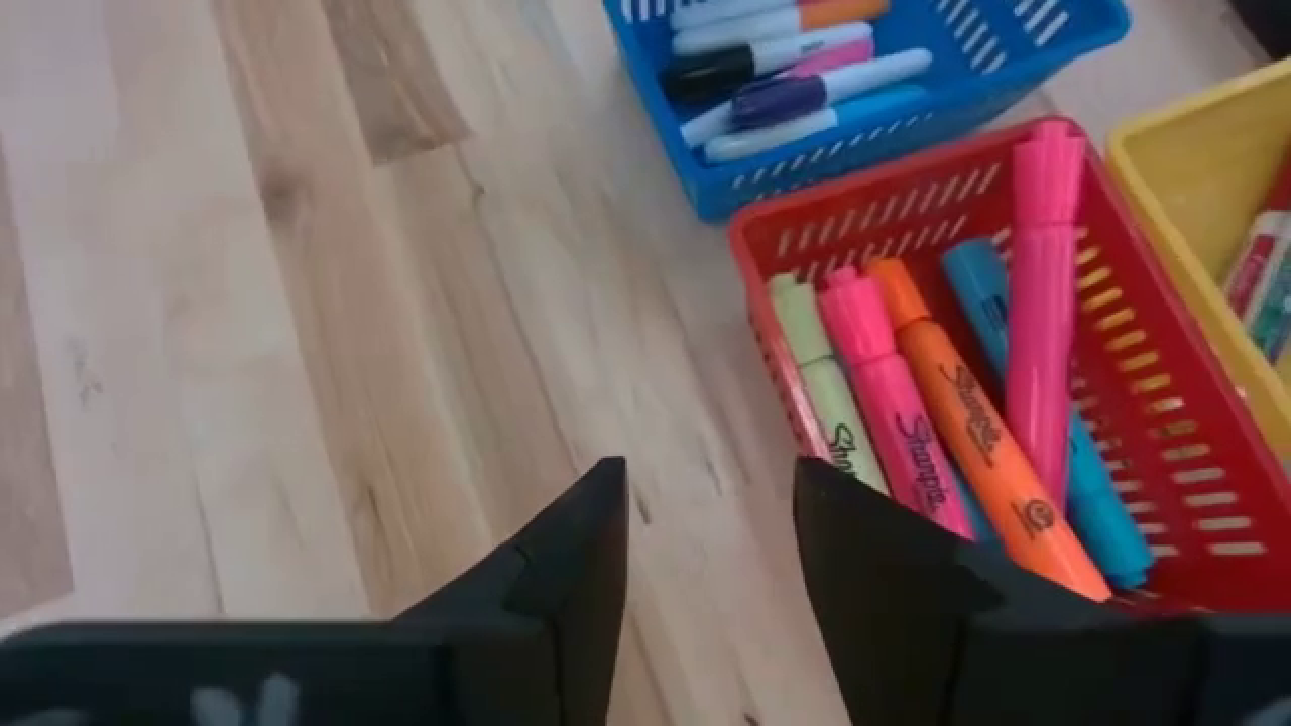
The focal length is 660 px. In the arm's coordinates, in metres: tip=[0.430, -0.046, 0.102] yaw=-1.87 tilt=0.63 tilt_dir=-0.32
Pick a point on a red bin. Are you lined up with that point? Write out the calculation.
Red bin: at (1130, 240)
Where the gripper would land if it went straight down: (674, 514)
Gap right in the image: about 0.128 m
Gap up in the image: about 0.073 m
Image right, in the arm's axes = (cos(yaw), sin(yaw)) = (cos(-1.87), sin(-1.87)) = (-0.295, -0.956)
Image up, in the arm's axes = (-sin(yaw), cos(yaw)) = (0.956, -0.295)
Move = gap right * image right + gap up * image up = 0.128 * (-0.295, -0.956) + 0.073 * (0.956, -0.295) = (0.032, -0.144) m
Goal = tip + move = (0.430, -0.046) + (0.032, -0.144) = (0.462, -0.190) m
Length of the move = sqrt(0.032^2 + (-0.144)^2) = 0.148 m
Lined up (within 0.02 m)? 0.148 >= 0.02, so no
